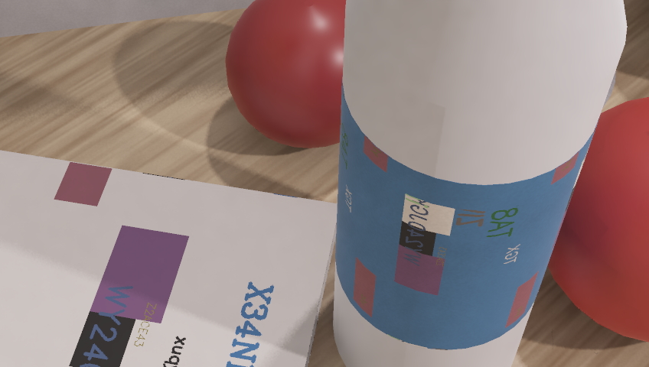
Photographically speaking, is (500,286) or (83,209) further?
(83,209)

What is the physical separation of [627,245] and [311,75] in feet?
0.371

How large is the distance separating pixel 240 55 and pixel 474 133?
0.489 feet

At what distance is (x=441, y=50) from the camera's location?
19.3cm

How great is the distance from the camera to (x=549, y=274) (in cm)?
33.7

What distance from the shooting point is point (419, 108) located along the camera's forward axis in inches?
7.95

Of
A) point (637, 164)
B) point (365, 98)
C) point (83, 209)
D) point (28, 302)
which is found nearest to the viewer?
point (365, 98)

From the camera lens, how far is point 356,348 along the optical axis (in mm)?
299

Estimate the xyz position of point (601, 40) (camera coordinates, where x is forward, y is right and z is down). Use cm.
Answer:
(19.8, 5.5, -2.8)

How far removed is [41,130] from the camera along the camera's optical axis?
0.373 meters

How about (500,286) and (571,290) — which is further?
(571,290)

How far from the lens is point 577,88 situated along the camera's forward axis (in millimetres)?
199

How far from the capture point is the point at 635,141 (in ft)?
0.935

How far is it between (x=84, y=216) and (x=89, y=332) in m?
0.045

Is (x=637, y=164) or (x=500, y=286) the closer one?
(x=500, y=286)

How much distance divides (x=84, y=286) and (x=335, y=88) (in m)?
0.103

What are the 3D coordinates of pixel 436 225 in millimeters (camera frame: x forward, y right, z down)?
(229, 26, 10)

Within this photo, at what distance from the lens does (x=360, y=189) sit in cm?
23.9

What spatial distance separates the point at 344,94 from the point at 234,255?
4.50 inches

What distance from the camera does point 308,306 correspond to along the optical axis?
318mm

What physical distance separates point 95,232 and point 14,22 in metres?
0.112

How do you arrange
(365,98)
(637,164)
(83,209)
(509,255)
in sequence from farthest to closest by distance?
1. (83,209)
2. (637,164)
3. (509,255)
4. (365,98)

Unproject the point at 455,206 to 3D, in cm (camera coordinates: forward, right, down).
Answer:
(22.2, 2.9, 0.5)
